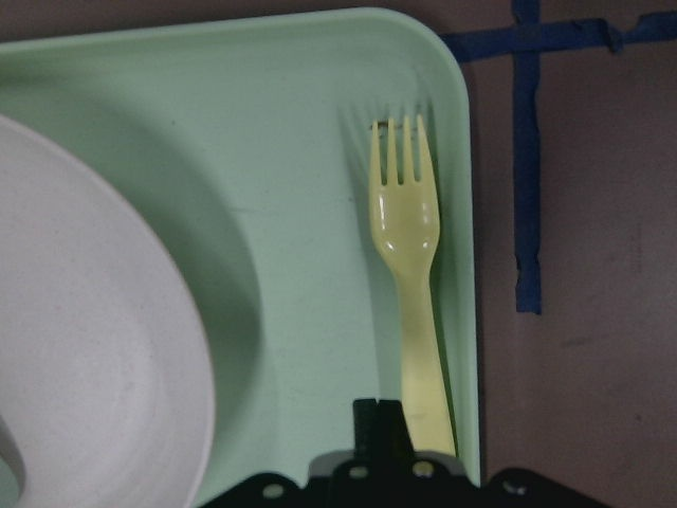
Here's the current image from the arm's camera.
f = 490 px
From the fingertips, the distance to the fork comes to 0.077 metres.
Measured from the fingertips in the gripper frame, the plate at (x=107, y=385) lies 0.103 metres to the left, 0.004 metres up and 0.030 metres forward.
